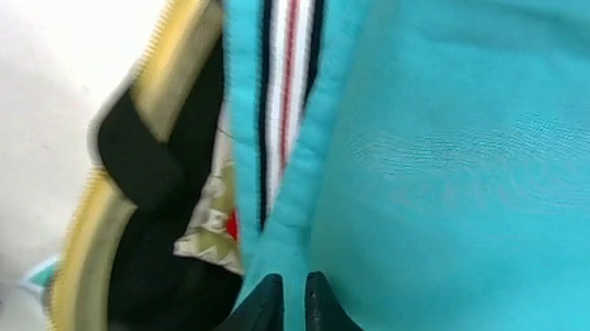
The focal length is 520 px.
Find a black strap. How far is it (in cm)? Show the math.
Pixel: (141, 164)
Edge pixels: (107, 114), (166, 203)
Apparent size = sqrt((166 - 107)**2 + (203 - 114)**2) = 107 px
Real size ~ 3.6 cm
Depth = focal length * real size / apparent size = 520 * 3.6 / 107 = 17.5 cm
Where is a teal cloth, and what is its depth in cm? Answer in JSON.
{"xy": [503, 193], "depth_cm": 11.5}
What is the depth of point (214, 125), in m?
0.197
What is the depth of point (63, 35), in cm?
31.6
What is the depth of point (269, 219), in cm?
16.1
